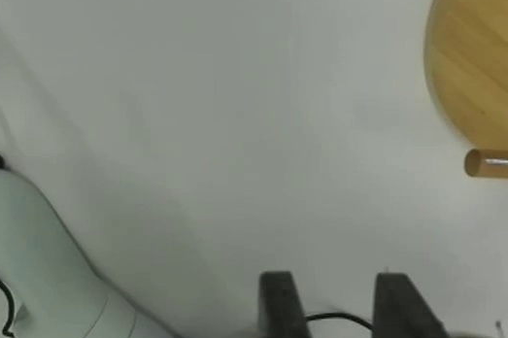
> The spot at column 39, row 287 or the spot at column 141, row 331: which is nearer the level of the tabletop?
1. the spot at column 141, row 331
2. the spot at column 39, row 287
1. the spot at column 141, row 331
